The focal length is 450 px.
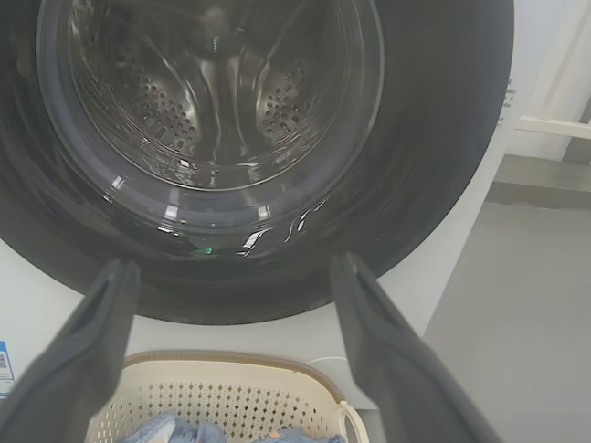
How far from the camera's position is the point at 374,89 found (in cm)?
40.3

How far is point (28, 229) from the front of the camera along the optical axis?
1.297ft

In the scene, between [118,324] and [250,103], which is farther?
[250,103]

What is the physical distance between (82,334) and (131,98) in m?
0.389

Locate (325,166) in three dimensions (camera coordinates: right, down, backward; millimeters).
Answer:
(30, -55, -460)

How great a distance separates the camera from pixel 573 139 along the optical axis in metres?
1.692

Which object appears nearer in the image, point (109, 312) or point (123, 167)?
point (109, 312)

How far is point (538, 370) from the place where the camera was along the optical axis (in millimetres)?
845

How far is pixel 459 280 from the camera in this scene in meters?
1.040

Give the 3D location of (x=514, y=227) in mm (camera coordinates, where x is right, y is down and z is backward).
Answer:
(616, 19, -1327)

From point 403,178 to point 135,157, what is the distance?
26.3 cm

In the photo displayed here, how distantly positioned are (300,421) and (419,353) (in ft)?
1.826

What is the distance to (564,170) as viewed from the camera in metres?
1.621

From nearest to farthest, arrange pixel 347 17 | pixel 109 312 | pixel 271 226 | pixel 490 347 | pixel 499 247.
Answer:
pixel 109 312 → pixel 347 17 → pixel 271 226 → pixel 490 347 → pixel 499 247

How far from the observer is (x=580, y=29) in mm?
1365

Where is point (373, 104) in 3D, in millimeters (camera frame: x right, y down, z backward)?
(69, -104, -409)

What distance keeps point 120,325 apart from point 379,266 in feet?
1.259

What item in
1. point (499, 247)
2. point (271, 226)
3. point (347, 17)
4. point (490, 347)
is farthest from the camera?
point (499, 247)

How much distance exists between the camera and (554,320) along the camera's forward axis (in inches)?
38.84

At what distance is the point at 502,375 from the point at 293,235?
0.568 meters

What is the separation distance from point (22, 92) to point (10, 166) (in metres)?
0.066

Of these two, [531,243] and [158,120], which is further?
[531,243]

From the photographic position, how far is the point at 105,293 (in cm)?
8.9
